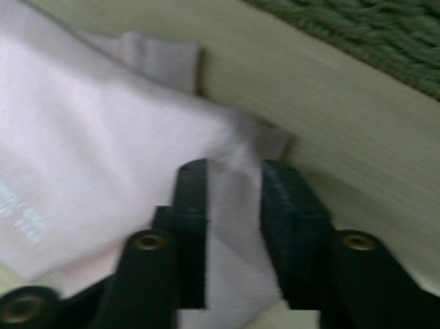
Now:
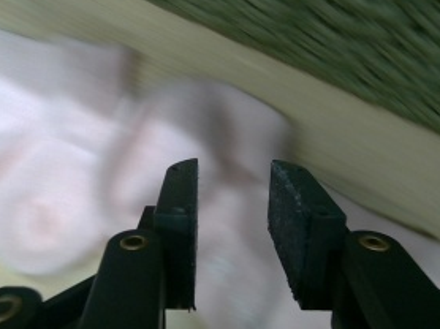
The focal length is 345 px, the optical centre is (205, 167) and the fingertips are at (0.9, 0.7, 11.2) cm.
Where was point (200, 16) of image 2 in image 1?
[269, 3]
